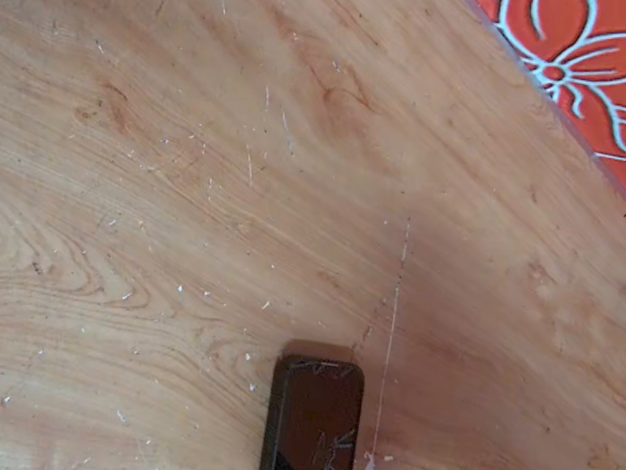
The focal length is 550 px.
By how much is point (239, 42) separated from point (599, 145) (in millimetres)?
529

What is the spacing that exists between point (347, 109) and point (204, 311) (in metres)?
0.172

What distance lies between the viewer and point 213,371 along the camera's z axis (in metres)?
0.313

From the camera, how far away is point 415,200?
0.452m

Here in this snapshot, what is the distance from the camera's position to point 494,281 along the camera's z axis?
0.538 metres

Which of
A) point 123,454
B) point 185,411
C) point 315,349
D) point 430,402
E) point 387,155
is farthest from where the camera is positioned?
point 430,402

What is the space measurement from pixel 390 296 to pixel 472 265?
0.364ft

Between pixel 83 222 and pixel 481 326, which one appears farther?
pixel 481 326

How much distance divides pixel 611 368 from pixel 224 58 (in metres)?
0.599

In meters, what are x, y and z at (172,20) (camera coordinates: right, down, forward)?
(-0.078, -0.111, 0.292)

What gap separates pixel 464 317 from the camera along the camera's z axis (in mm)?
503

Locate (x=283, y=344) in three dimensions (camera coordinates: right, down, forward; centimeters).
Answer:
(-2.1, 6.5, 35.3)

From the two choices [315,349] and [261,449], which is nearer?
[261,449]

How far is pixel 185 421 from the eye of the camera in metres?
0.299

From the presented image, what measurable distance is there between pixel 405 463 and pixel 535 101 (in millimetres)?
346

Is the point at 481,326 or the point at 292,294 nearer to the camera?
the point at 292,294

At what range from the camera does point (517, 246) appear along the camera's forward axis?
565 mm

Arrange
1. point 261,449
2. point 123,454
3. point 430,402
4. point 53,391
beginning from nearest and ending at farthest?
point 53,391 → point 123,454 → point 261,449 → point 430,402

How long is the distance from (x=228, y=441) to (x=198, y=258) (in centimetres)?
10.4

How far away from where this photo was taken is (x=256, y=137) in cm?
33.6

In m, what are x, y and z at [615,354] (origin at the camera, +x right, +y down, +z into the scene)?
(0.331, 0.127, 0.727)

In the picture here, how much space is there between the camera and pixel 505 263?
0.549 m

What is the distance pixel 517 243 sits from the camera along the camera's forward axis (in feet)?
1.853
